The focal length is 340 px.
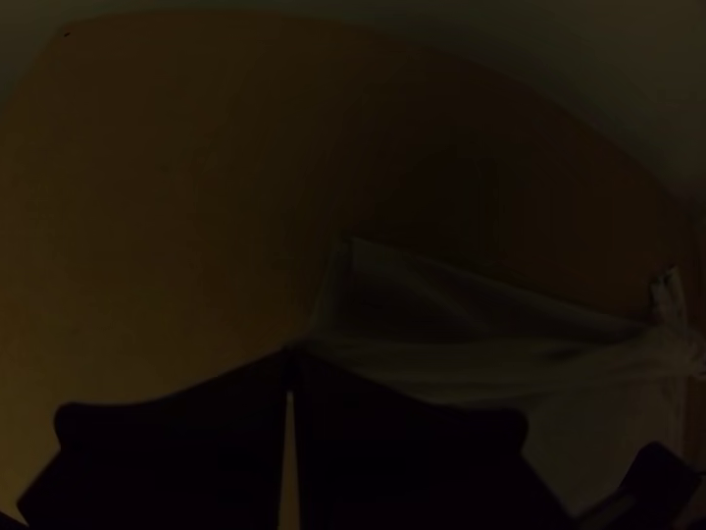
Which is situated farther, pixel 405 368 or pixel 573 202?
pixel 573 202

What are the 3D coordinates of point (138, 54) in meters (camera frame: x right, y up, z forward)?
(-0.168, 0.181, 0.200)

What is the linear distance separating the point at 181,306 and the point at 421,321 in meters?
0.127

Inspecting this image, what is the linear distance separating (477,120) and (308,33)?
0.168m

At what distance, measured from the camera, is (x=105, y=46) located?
7.64 inches

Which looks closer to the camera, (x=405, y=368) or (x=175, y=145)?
(x=405, y=368)

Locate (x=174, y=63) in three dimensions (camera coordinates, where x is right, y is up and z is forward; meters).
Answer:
(-0.133, 0.163, 0.206)

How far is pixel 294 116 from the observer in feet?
0.714

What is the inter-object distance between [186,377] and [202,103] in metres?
0.181

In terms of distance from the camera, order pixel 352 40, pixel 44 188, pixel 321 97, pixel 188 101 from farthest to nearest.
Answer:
pixel 352 40 → pixel 321 97 → pixel 188 101 → pixel 44 188

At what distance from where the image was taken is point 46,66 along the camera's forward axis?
0.565 feet

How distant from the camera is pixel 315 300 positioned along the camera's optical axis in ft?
0.600

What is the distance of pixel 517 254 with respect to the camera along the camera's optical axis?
0.238m

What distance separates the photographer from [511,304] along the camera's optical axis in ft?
0.641

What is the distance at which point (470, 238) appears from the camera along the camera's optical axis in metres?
0.228

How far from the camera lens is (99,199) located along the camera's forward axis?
16.2cm

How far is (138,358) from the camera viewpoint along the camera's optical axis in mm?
147

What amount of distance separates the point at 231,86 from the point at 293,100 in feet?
0.155

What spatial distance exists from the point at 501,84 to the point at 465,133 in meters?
0.124

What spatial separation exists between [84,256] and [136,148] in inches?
3.11

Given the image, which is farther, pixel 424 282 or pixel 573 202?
pixel 573 202

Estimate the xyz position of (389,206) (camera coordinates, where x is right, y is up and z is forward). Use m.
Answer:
(0.024, 0.037, 0.216)

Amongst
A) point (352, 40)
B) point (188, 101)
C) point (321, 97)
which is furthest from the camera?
point (352, 40)
